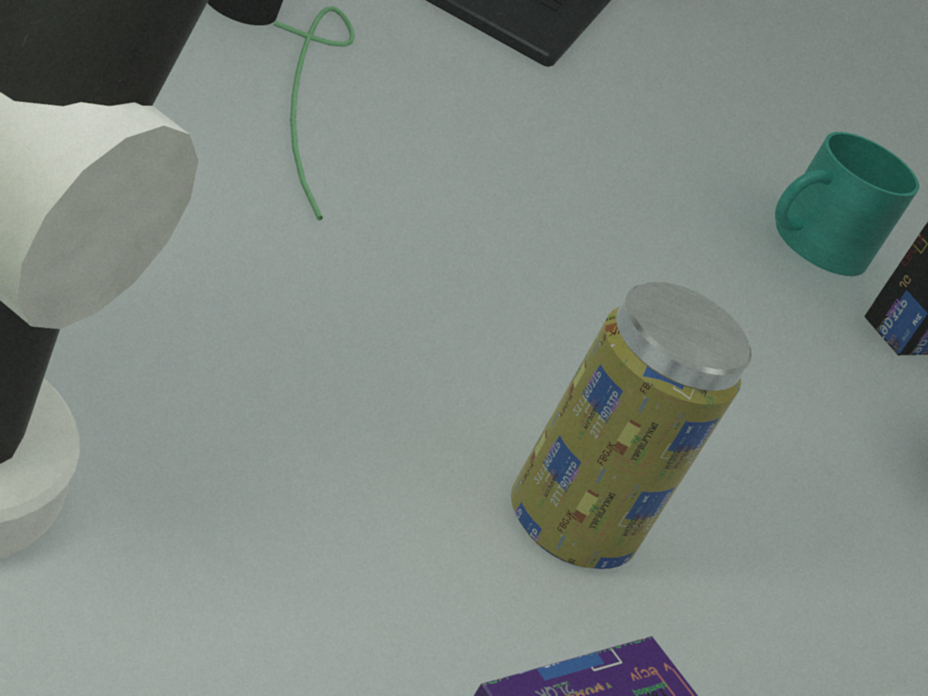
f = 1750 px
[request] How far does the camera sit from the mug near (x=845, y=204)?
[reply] 1349 millimetres
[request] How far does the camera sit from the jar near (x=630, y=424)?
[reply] 917 millimetres
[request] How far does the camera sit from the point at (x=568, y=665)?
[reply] 654 millimetres
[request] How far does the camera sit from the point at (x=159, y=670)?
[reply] 807 millimetres
